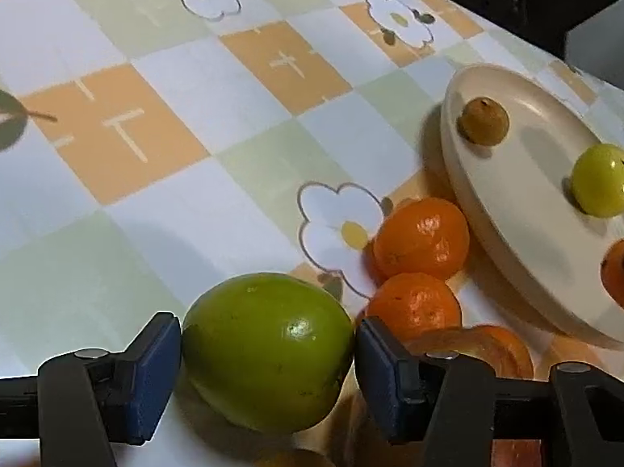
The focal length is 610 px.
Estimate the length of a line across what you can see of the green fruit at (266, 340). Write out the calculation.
Real span ≈ 4.1 cm
Edges: (238, 426), (289, 275)
Apparent span = sqrt((289 - 238)^2 + (426 - 275)^2) = 159 px
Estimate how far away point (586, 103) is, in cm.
49.7
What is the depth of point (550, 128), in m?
0.386
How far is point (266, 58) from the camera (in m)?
0.298
